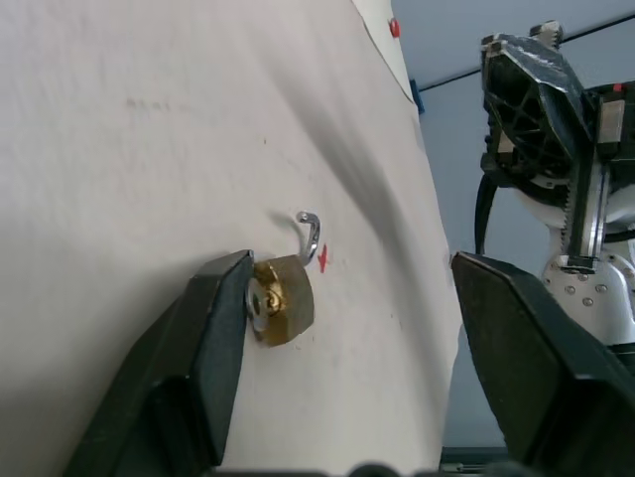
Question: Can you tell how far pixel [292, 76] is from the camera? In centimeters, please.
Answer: 17.8cm

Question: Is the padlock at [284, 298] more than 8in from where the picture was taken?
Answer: No

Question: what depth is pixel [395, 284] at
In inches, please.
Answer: 10.5in

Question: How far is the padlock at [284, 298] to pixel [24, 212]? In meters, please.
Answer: 0.061m

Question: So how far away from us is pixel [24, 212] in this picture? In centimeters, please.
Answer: 6.2cm

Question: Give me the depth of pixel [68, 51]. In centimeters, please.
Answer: 7.7cm

